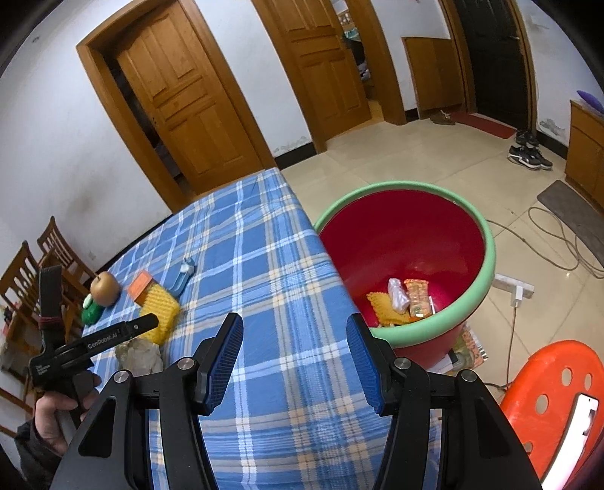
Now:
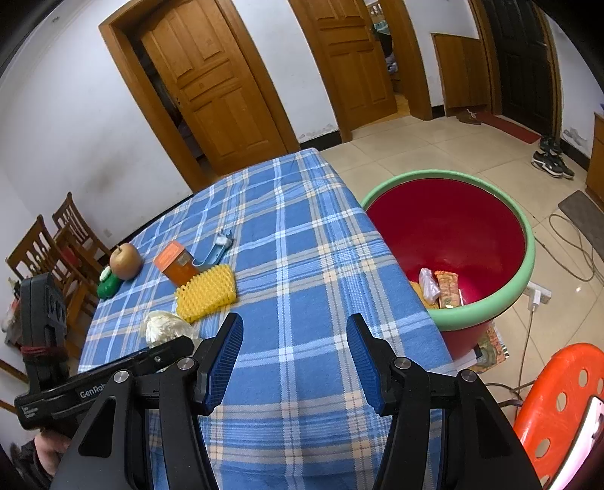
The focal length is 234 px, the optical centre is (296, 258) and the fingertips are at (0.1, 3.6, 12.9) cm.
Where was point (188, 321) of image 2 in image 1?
[158, 347]
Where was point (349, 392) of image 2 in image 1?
[293, 410]
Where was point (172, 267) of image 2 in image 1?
[142, 295]
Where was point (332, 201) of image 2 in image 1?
[286, 224]
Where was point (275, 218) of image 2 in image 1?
[234, 244]
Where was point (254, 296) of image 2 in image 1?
[213, 321]
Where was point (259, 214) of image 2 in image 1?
[220, 240]
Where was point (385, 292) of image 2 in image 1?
[328, 314]
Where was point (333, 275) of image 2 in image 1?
[281, 299]
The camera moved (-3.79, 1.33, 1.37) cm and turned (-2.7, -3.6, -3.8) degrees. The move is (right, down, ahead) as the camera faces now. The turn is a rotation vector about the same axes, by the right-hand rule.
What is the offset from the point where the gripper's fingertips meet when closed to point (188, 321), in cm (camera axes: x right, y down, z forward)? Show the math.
In image 1: (158, 347)
Lens distortion: too large to triangulate
Estimated depth ≈ 23.4 cm
Right of the camera ≈ -12.0 cm
Down from the camera ≈ 7.0 cm
Offset = (right, down, depth) - fingertips = (-12.0, 7.0, 23.4) - (0.1, 3.6, 12.9) = (-12.1, 3.4, 10.5) cm
Between the fingers? no
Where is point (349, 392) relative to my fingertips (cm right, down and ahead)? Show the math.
In image 1: (293, 410)
Lens distortion: too large to triangulate
Estimated depth ≈ 14.3 cm
Right of the camera ≈ 3.7 cm
Down from the camera ≈ 9.6 cm
Offset = (right, down, depth) - fingertips = (3.7, 9.6, 14.3) - (0.1, 3.6, 12.9) = (3.6, 6.0, 1.4) cm
Between the fingers? no
